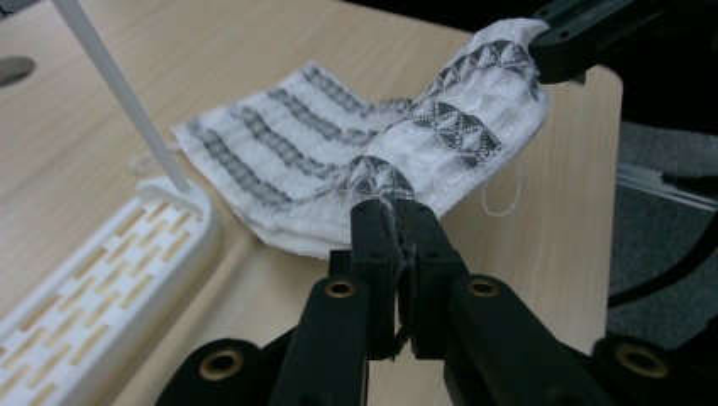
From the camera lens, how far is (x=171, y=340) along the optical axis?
196mm

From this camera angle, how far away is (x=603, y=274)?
0.731 feet

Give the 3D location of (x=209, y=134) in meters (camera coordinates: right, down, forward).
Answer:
(-0.116, -0.053, 0.283)

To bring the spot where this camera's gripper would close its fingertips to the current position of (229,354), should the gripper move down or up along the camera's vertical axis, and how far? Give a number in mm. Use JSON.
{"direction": "down", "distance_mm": 17}

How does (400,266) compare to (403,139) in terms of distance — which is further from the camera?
(403,139)

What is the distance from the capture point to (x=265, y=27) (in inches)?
14.72

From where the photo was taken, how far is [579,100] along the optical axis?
31.4 centimetres

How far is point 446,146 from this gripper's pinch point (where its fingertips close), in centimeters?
4.3

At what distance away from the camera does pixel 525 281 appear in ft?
0.719

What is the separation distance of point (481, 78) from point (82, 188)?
10.54 inches

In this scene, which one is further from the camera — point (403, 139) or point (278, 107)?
point (278, 107)

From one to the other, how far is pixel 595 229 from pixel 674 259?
3.114ft

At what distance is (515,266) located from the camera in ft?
0.737

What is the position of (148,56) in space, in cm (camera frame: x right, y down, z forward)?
(-20.0, -13.9, 34.5)

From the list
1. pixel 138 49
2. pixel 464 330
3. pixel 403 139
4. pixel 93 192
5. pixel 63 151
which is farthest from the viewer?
pixel 138 49

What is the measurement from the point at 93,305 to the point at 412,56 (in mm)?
313

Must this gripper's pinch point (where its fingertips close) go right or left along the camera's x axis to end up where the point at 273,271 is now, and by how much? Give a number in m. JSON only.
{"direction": "left", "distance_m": 0.061}

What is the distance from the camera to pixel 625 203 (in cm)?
102.0

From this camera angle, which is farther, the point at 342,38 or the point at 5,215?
the point at 342,38

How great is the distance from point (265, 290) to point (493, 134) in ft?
0.491

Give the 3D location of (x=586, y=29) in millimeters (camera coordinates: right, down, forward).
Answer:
(82, -63, 131)

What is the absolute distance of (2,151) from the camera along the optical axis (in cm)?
27.4

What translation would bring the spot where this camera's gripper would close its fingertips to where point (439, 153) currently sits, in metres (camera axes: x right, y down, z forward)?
(0.020, -0.026, 0.022)

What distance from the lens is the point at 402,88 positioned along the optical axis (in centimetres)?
32.0

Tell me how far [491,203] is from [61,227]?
0.284 m

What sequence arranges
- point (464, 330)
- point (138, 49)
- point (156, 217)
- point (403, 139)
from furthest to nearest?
1. point (138, 49)
2. point (156, 217)
3. point (403, 139)
4. point (464, 330)

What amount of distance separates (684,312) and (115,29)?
1.206 metres
